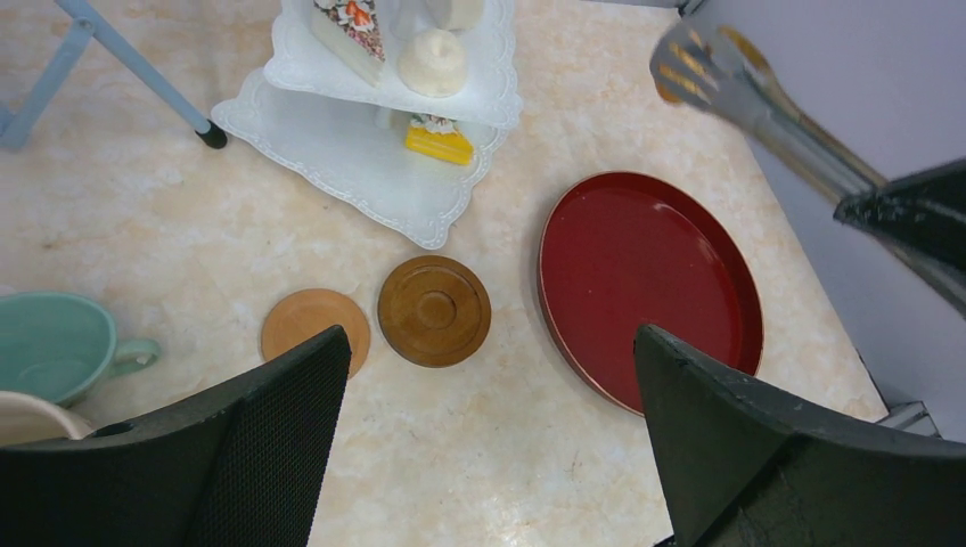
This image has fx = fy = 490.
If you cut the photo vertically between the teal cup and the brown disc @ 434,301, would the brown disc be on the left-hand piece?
no
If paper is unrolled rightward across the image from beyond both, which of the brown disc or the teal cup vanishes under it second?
the brown disc
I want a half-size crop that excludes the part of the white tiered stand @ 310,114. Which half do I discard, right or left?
left
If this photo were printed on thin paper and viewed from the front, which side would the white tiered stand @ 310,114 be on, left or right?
left
